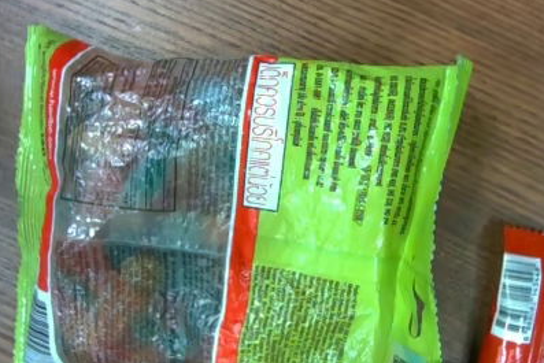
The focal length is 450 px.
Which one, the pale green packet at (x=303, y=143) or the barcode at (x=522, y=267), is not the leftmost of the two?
The barcode.

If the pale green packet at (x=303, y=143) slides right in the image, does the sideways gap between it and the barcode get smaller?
Yes.

